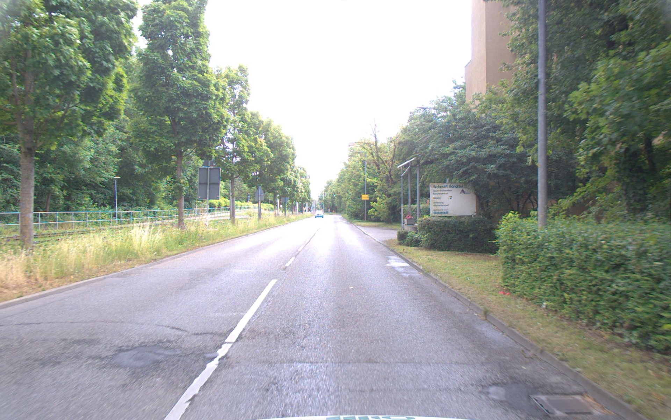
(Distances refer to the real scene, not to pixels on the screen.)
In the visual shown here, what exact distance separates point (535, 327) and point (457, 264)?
26.9ft

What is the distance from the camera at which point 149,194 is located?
2394 inches

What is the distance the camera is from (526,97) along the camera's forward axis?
33.1 feet

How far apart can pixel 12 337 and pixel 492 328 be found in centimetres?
603

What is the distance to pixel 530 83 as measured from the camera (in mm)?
10150

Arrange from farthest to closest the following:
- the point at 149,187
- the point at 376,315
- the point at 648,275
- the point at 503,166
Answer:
1. the point at 149,187
2. the point at 503,166
3. the point at 376,315
4. the point at 648,275

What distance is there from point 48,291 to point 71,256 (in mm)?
2348

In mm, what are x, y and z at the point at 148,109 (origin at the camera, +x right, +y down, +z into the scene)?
(-8184, -3930, 24033)

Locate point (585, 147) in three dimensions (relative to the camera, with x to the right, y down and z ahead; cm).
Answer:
(313, -72, 725)

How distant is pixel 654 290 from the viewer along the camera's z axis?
562 cm

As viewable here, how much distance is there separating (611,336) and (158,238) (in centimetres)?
1512

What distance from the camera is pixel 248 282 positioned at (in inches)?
480

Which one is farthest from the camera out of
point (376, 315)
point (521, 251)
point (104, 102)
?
point (104, 102)

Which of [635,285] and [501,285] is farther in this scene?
[501,285]

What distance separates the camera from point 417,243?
23.4 metres

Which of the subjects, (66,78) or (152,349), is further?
(66,78)

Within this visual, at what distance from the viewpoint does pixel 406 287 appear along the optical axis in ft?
38.2

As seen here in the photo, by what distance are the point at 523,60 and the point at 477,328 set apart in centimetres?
482

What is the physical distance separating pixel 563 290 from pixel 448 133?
15109 mm

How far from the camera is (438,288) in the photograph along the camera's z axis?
1149 centimetres

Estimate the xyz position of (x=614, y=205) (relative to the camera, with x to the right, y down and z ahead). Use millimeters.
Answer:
(5548, -20, 11432)

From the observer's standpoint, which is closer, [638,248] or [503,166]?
[638,248]

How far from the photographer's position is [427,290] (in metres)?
11.2
